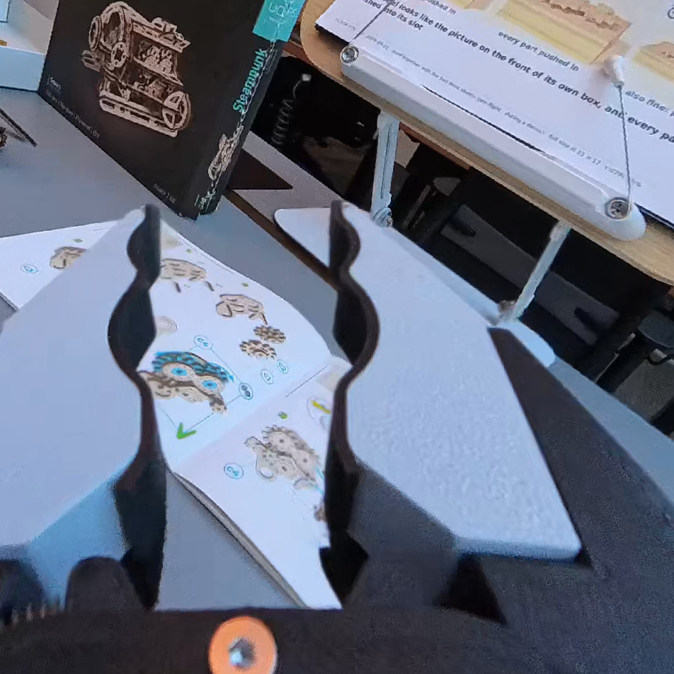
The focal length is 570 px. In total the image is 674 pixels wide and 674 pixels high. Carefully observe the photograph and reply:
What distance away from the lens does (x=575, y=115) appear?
33.6 cm

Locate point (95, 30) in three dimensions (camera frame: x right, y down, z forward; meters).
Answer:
(-0.178, -0.229, 0.372)

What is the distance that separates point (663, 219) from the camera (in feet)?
1.040

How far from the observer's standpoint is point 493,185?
1.286 m

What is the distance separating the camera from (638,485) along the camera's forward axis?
0.078 meters

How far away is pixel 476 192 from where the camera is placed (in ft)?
4.386

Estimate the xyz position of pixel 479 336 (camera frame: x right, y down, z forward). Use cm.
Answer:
(2.2, -0.1, 9.7)

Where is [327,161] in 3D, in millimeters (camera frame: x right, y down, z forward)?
(-63, -964, 2971)

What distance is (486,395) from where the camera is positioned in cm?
8.7

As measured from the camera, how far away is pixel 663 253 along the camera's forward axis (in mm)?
323

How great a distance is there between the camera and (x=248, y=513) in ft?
0.719

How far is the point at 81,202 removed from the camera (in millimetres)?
328
